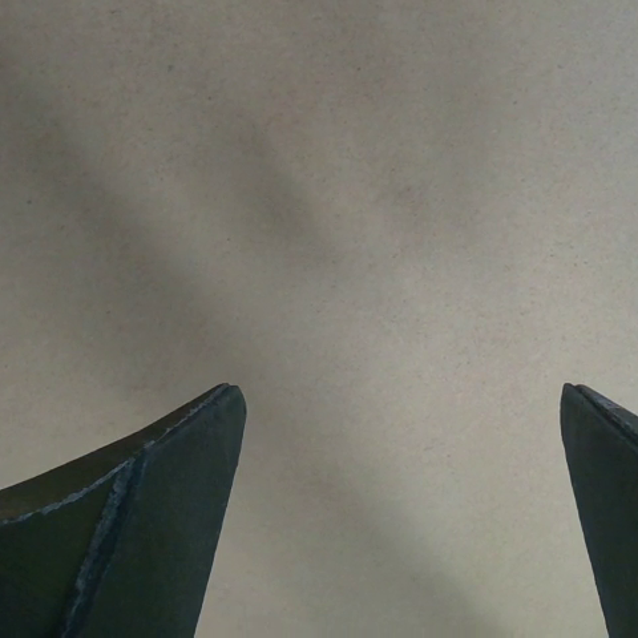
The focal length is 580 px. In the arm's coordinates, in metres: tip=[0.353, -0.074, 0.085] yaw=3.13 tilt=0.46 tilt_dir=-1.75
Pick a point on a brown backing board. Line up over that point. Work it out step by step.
Brown backing board: at (356, 206)
Going straight down, the gripper lands at: (384, 299)
Error right in the picture ≈ -0.009 m
Error up in the picture ≈ 0.035 m
Picture right, in the arm's axes = (cos(yaw), sin(yaw)) = (cos(3.13), sin(3.13)) = (-1.000, 0.012)
Picture up, in the arm's axes = (-sin(yaw), cos(yaw)) = (-0.012, -1.000)
Move = error right * picture right + error up * picture up = -0.009 * (-1.000, 0.012) + 0.035 * (-0.012, -1.000) = (0.009, -0.035) m
Target = tip + move = (0.353, -0.074) + (0.009, -0.035) = (0.362, -0.109) m
Length of the move = sqrt(0.009^2 + (-0.035)^2) = 0.036 m
Lined up already (within 0.02 m)? 0.036 >= 0.02, so no
